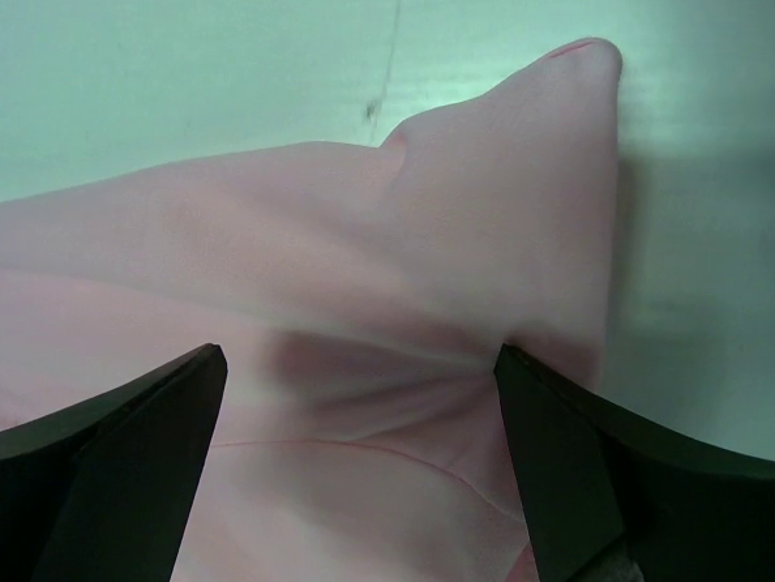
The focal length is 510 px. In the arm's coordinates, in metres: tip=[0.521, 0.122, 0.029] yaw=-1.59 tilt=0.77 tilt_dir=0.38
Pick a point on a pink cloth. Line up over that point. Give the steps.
Pink cloth: at (360, 279)
Going straight down, the gripper lands at: (370, 351)
Gap right in the picture: about -0.003 m
Gap up in the picture: about 0.021 m
Picture right, in the arm's axes = (cos(yaw), sin(yaw)) = (cos(-1.59), sin(-1.59)) = (-0.019, -1.000)
Picture up, in the arm's axes = (-sin(yaw), cos(yaw)) = (1.000, -0.019)
Move = gap right * picture right + gap up * picture up = -0.003 * (-0.019, -1.000) + 0.021 * (1.000, -0.019) = (0.021, 0.003) m
Goal = tip + move = (0.521, 0.122) + (0.021, 0.003) = (0.542, 0.125) m
Length of the move = sqrt(0.021^2 + 0.003^2) = 0.021 m
Lined up before the move (within 0.02 m)? 0.021 >= 0.02, so no
